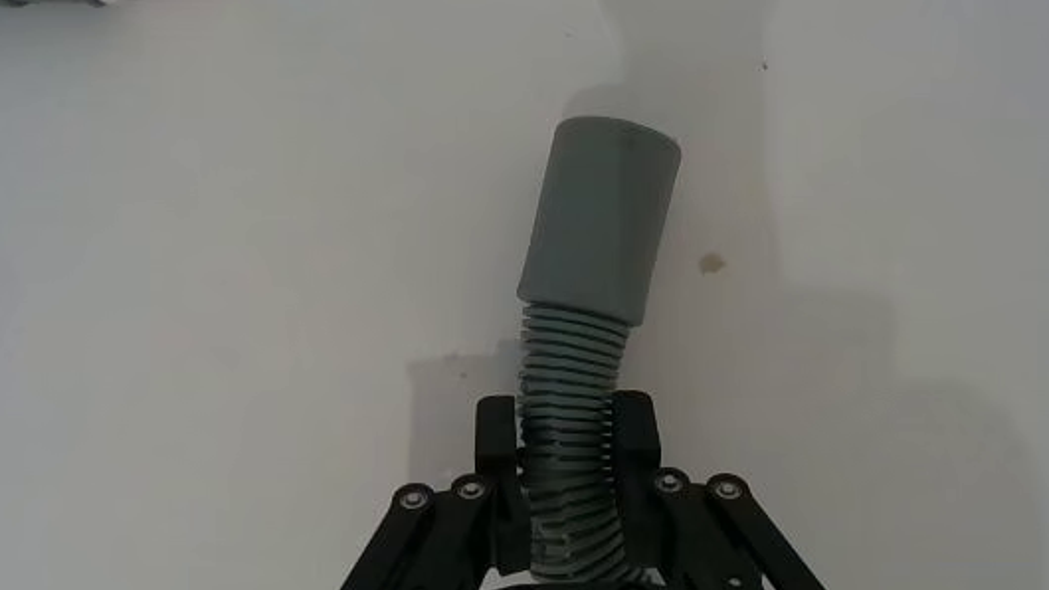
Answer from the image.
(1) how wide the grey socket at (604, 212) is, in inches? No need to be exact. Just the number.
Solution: 1
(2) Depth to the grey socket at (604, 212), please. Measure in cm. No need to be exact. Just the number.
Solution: 17
